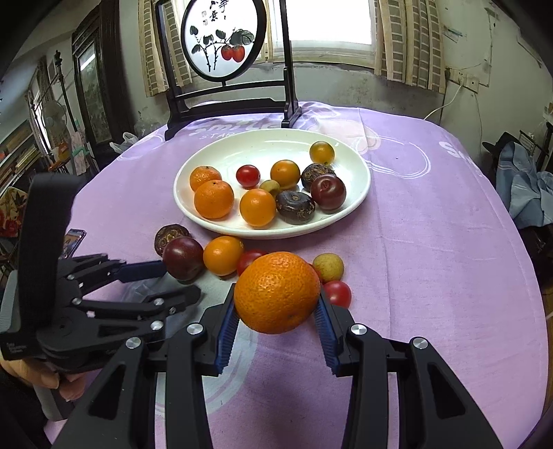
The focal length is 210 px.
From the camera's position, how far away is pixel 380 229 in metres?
0.21

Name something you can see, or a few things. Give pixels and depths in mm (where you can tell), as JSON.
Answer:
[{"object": "white oval plate", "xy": [359, 173], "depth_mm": 256}, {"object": "black wooden screen stand", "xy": [228, 99]}, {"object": "yellowish longan", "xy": [328, 267], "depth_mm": 168}, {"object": "dark red plum", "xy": [183, 257], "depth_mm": 174}, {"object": "phone", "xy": [72, 242]}, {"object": "red tomato", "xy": [337, 294], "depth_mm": 148}]

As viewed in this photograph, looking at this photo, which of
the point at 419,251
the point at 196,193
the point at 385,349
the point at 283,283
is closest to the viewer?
the point at 385,349

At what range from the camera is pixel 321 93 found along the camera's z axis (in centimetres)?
88.6

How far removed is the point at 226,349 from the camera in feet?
0.26

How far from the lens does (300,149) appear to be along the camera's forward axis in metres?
0.33

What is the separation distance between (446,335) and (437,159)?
0.33 m

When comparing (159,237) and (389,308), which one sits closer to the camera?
(389,308)

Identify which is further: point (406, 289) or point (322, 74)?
point (322, 74)

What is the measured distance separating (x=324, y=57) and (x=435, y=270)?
1.05 m

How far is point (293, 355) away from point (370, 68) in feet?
3.68

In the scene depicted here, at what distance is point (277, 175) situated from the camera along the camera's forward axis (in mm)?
247

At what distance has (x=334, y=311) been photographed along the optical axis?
0.09 meters

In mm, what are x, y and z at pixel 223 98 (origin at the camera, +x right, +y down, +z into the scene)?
(-312, -793, 1021)

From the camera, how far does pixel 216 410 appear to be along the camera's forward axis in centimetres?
11.1

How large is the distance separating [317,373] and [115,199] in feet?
1.35

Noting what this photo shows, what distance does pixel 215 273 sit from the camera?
0.18m

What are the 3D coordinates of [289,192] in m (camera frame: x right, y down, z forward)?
(0.012, -0.045, 0.224)
